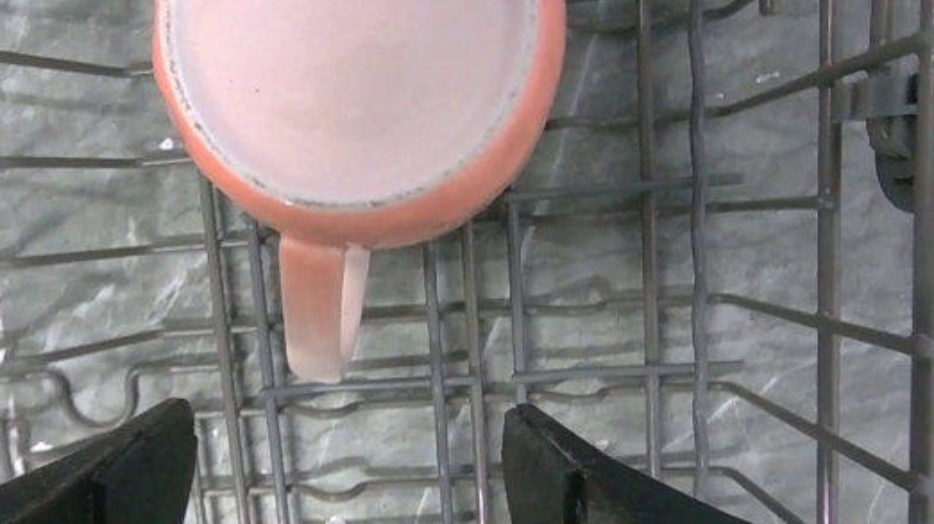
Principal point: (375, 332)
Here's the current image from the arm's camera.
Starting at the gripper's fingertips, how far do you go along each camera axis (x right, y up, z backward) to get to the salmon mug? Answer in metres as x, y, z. (0.000, 0.067, 0.020)
